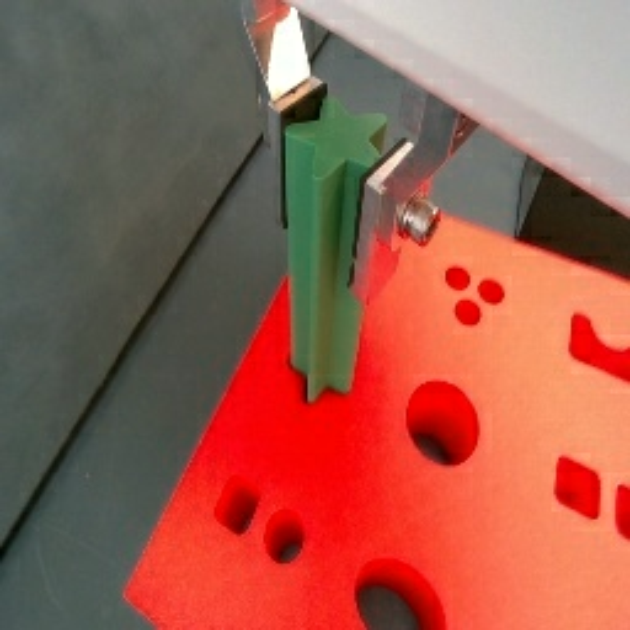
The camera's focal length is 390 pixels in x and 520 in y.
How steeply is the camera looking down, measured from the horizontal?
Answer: 52 deg
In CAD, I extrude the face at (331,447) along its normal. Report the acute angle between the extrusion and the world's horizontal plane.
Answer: 90 deg
